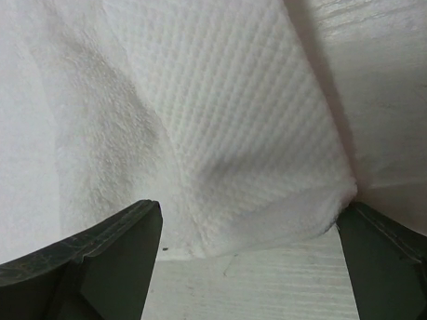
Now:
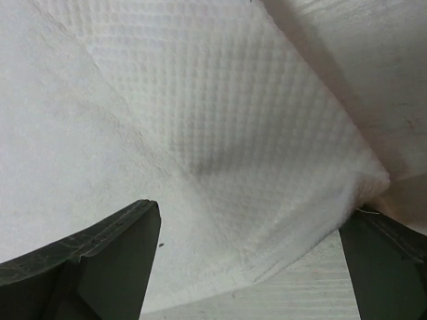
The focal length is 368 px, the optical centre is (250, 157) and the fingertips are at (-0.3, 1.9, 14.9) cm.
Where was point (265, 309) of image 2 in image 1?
[255, 290]
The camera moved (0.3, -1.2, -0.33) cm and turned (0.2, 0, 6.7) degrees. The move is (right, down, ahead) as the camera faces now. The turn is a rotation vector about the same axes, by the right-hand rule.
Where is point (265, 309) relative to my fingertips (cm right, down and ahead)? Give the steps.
Match in image 1: (255, 290)
Lens distortion: small
Without the rotation = (255, 290) rotated by (-0.2, 0, -6.7) degrees = (271, 290)
Shift in y = 290 − 309 = -19 px
Pixels from centre = 290 − 157 = 133 px
Depth = (focal length × move down − pixels from centre × move ahead) ÷ shift = (368 × (-1.2) − 133 × (-0.33)) ÷ (-19) = (-441.6 − (-43.89)) ÷ (-19) = -397.71 ÷ (-19) = 20.9 cm
Right of the camera = (x − centre x) × depth ÷ focal length = (265 − 250) × 20.9 ÷ 368 = 0.9 cm
Down from the camera = (y − centre y) × depth ÷ focal length = (309 − 157) × 20.9 ÷ 368 = 8.6 cm
Offset = (right, down, depth) − fingertips = (0.9, 8.6, 20.9) − (-0.3, 1.9, 14.9) = (1.2, 6.7, 6.0) cm
Between the fingers? no
